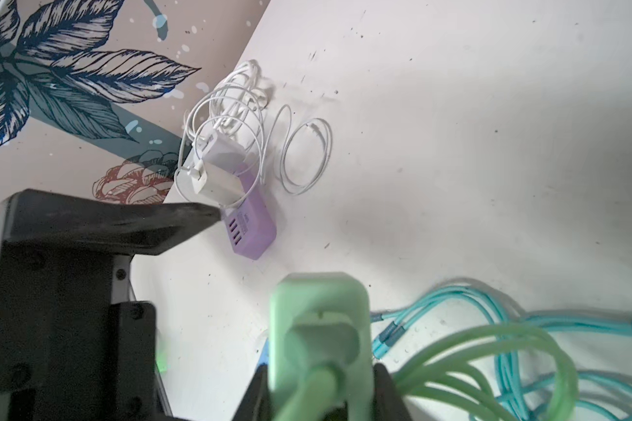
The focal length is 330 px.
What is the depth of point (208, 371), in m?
0.406
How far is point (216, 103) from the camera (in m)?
0.634
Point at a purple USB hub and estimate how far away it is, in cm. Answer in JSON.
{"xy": [250, 226], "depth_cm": 40.0}
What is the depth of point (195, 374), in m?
0.420
